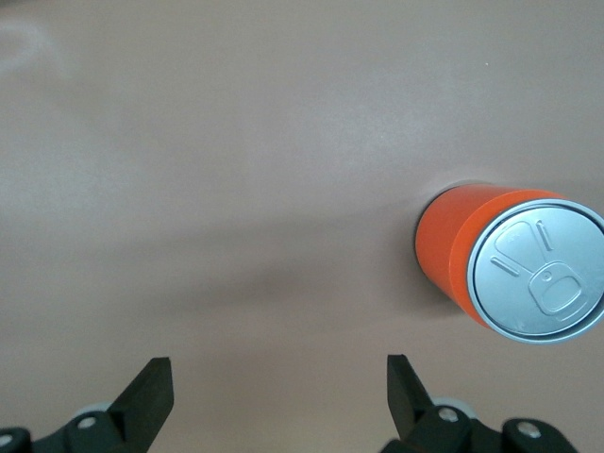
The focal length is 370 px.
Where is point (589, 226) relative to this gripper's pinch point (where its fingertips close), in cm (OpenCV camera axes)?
(31.8, -6.1, 22.5)

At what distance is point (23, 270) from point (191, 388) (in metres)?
0.374

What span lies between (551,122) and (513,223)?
0.282 metres

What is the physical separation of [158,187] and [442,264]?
46.7 cm

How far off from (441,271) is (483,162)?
21.8 centimetres

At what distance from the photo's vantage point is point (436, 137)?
0.579 meters

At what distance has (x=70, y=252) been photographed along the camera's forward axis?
646mm

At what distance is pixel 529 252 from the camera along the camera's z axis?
0.398 m

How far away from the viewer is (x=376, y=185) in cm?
59.6

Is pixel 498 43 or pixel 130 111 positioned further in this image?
pixel 130 111

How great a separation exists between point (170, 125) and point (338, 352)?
48.1 cm

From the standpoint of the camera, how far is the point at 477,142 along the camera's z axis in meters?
0.576

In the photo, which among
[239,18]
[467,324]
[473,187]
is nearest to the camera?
[473,187]

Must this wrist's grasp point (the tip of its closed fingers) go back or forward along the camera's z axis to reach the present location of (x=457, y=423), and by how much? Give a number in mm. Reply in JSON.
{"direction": "back", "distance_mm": 61}

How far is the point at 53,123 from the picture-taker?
0.614 meters

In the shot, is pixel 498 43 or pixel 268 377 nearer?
pixel 498 43

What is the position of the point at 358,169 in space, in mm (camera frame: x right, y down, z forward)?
(87, -95, 594)

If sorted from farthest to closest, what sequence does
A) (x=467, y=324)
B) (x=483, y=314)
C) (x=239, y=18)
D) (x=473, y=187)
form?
(x=467, y=324)
(x=239, y=18)
(x=473, y=187)
(x=483, y=314)

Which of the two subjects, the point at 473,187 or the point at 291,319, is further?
the point at 291,319

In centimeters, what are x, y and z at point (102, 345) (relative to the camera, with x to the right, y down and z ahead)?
(-37.3, 21.8, 66.8)

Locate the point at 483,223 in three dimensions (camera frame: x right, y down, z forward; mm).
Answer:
(202, -5, 409)

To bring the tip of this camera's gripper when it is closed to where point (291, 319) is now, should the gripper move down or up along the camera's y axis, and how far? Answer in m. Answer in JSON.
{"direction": "down", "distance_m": 0.100}

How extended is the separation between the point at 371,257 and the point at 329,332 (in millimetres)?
152

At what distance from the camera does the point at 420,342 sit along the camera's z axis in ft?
2.067

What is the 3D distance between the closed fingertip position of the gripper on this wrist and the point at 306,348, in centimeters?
50.5

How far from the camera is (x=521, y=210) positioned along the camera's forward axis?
0.394m

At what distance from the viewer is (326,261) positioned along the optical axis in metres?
0.620
